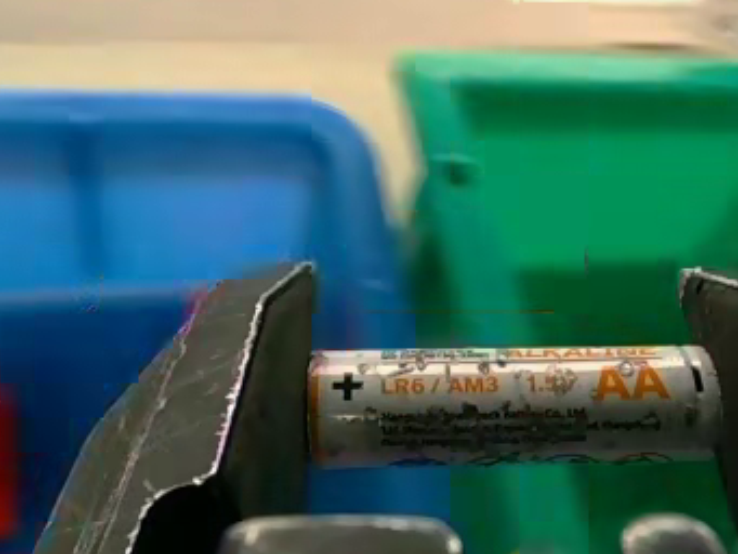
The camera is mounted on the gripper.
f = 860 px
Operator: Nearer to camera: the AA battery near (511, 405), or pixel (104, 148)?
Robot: AA battery near (511, 405)
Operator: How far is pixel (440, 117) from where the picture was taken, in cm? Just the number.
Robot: 17.9
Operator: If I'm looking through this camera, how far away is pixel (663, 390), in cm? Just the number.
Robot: 9.5
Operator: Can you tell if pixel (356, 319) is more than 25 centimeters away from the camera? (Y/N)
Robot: N.
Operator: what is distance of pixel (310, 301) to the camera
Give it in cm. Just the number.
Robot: 10.6
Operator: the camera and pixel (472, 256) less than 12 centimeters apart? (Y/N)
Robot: N.
